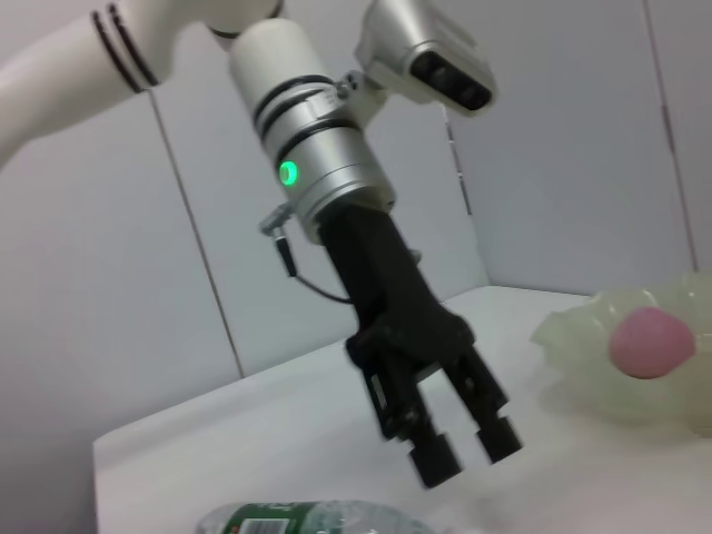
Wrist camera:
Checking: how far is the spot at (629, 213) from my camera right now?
~73.9 cm
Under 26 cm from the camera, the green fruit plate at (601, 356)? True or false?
False
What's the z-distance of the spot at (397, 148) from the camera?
~99.0 cm
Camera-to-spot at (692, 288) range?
~62.0 cm
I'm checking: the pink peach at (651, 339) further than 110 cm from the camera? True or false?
False
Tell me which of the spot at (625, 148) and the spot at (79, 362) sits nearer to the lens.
The spot at (625, 148)
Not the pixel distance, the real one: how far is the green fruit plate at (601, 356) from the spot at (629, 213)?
~21.7 cm
